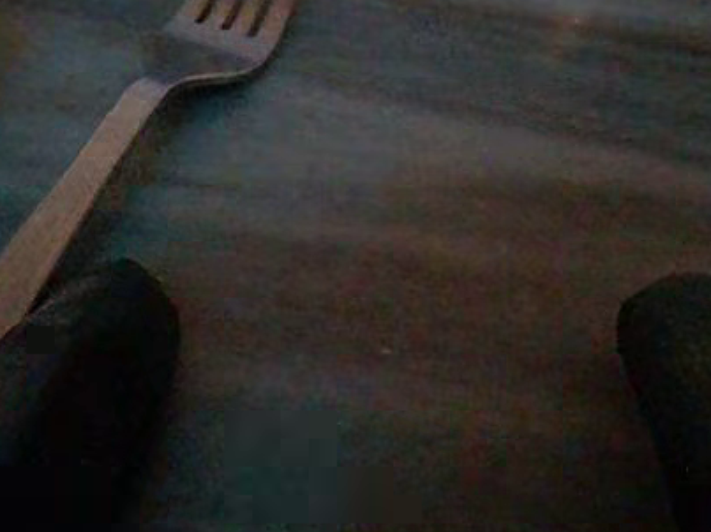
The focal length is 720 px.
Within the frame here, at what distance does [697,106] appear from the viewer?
0.500 ft

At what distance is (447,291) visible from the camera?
11.3cm

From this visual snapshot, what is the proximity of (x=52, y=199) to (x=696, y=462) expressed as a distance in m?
0.092

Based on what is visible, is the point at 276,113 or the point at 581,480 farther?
the point at 276,113

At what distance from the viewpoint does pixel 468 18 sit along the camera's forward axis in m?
0.158

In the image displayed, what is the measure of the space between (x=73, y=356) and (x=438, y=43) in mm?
108

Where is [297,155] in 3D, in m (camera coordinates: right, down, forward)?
(-0.010, -0.020, 0.126)

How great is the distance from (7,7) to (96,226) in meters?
0.059

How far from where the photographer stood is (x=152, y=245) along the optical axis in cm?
11.0

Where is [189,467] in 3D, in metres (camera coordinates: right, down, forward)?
(-0.022, 0.026, 0.092)

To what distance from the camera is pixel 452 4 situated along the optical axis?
16.0cm

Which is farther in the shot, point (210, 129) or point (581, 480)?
point (210, 129)

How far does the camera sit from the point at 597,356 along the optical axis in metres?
0.109

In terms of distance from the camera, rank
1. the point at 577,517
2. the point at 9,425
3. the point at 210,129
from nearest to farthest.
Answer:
the point at 9,425
the point at 577,517
the point at 210,129

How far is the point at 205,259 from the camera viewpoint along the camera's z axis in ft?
0.362

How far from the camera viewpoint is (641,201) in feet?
0.432

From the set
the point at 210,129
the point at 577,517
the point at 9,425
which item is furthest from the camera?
the point at 210,129

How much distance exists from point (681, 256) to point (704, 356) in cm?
5.0

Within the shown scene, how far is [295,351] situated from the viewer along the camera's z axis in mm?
104

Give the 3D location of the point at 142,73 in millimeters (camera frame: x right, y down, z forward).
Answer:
(-39, -36, 130)

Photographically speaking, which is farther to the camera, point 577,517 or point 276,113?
point 276,113

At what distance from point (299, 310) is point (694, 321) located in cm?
5.3
